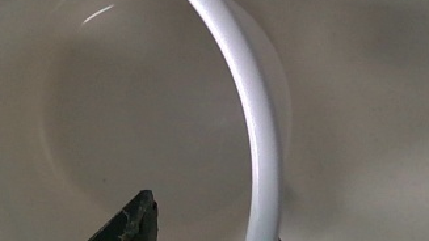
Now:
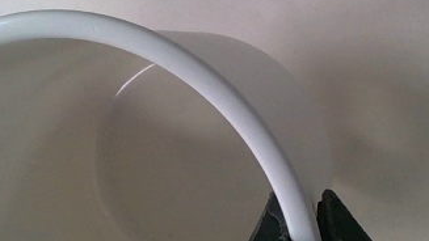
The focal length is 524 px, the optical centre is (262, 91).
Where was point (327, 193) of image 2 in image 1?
on the gripper
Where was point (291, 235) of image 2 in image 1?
on the gripper
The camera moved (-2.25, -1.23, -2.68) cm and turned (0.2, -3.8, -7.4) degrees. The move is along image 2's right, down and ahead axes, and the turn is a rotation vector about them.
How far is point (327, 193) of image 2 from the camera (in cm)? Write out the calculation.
In image 1: it moves with the camera, so can't triangulate
Depth ≈ 9.8 cm
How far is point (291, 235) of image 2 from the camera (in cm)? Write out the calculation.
In image 1: it moves with the camera, so can't triangulate
Depth ≈ 8.3 cm
